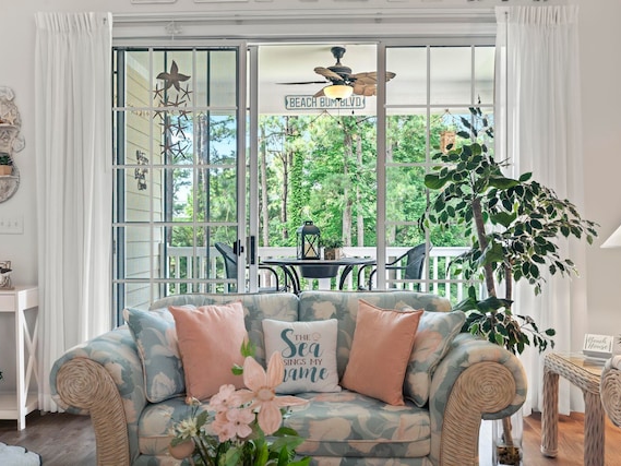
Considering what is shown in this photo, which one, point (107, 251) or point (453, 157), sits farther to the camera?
point (107, 251)

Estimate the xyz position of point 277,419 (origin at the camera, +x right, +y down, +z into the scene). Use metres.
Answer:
(-0.08, 0.45, 1.39)

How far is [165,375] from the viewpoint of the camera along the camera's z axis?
2529mm

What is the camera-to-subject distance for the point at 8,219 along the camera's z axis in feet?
13.1

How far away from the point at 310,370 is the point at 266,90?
4550 mm

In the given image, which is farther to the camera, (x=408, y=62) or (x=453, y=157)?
(x=408, y=62)

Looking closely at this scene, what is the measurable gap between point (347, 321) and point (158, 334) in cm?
92

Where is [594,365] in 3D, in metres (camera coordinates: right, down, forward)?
(1.31, 0.61, 2.66)

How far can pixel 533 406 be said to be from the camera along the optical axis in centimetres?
380

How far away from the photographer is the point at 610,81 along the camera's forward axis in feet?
12.5

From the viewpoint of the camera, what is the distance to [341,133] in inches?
333

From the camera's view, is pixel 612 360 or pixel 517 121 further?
pixel 517 121

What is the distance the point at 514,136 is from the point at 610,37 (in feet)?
3.04

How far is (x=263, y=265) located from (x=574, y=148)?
3.20m

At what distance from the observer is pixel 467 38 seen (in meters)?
3.95

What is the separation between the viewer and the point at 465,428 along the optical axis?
7.57 feet

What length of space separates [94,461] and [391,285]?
2.14m

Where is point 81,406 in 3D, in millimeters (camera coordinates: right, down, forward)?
(-900, 682, 2298)

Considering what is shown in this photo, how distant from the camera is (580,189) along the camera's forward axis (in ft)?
12.3

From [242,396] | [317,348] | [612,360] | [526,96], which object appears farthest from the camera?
[526,96]

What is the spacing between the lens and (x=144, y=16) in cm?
393

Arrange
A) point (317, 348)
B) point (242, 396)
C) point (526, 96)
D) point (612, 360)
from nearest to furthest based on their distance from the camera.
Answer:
1. point (242, 396)
2. point (612, 360)
3. point (317, 348)
4. point (526, 96)

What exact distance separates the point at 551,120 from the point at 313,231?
2303mm
